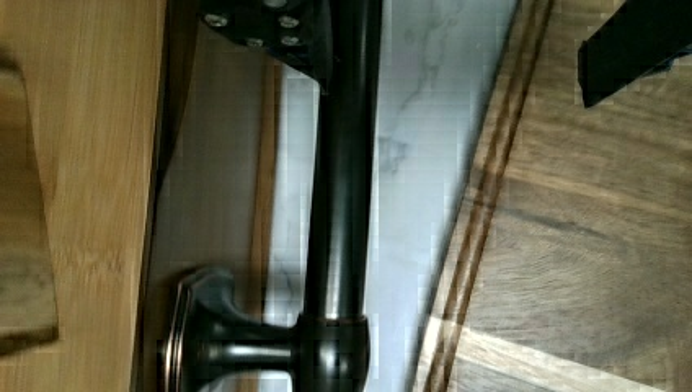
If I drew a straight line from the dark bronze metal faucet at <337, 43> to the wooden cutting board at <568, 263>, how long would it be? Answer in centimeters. Roughly 14.4 centimeters.
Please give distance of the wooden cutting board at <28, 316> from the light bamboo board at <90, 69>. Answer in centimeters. approx 6.7 centimeters
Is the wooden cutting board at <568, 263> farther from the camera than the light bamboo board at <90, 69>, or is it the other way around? Looks like the wooden cutting board.
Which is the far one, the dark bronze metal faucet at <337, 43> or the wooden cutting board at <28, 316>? The dark bronze metal faucet is deeper.
